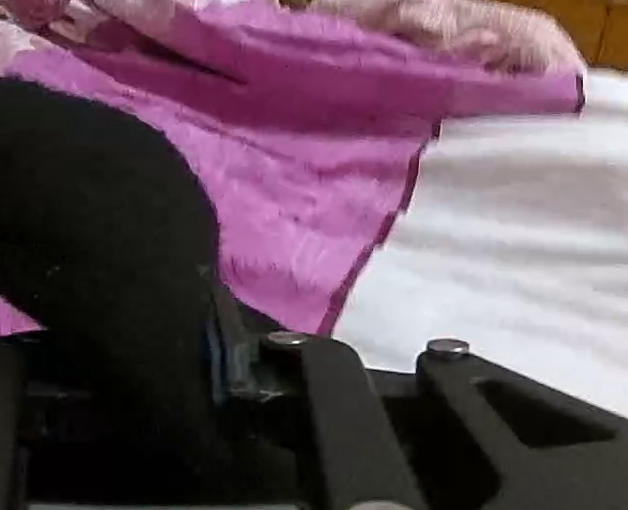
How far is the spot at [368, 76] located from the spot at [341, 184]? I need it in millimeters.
122 mm
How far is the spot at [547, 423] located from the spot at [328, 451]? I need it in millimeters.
28 mm
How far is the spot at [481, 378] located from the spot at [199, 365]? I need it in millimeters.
37 mm
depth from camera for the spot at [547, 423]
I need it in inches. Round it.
3 in
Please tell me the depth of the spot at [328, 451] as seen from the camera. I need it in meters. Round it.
0.07 m
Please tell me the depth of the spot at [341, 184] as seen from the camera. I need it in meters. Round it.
0.64 m
